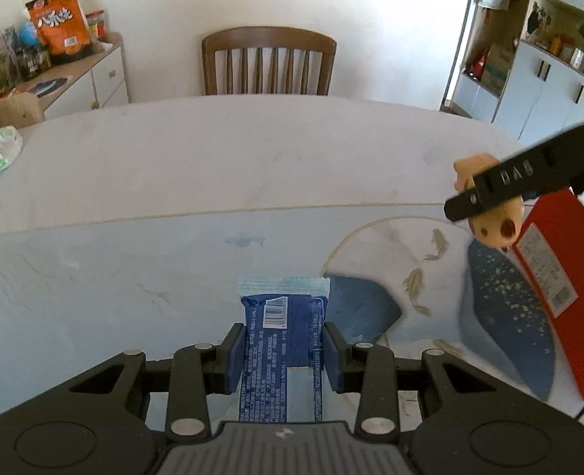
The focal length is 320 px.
From this vantage point, how far off is the spot at (442, 76)? -> 1.148 metres
How far does the spot at (422, 252) lie from the point of view of this shot? -> 0.297 metres
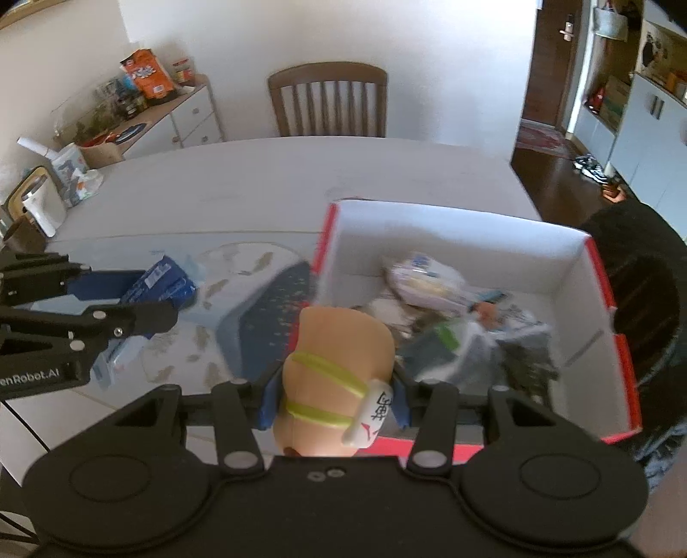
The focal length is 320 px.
From this vantage point, how far off is the spot at (333, 472)? -> 0.055 metres
How far does the spot at (166, 144) lie from the point of view of this shot? -> 0.893 metres
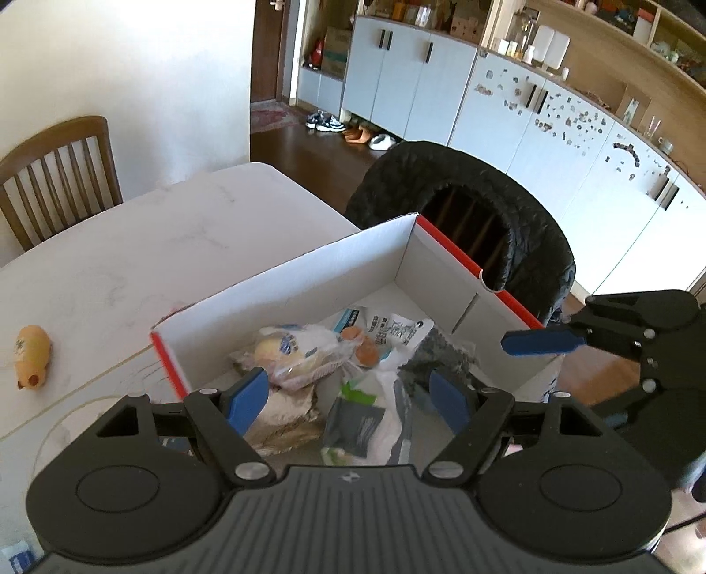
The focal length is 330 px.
From this vantage point, how far off is the spot at (365, 158)? -> 2.181 metres
How far does the spot at (153, 411) lie from the point of view of this shot? -> 0.079 metres
